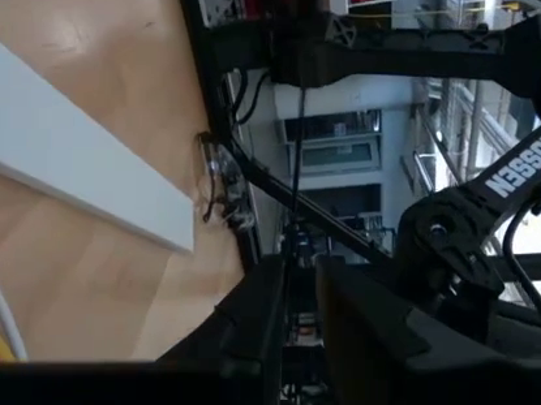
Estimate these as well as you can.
additional distance point [364, 206] beyond point [46, 296] (cm): 432
point [450, 160] vs point [119, 337] nearer: point [119, 337]
point [393, 119] z distance from camera (cm): 441
point [31, 350] or point [90, 189] in front: point [31, 350]
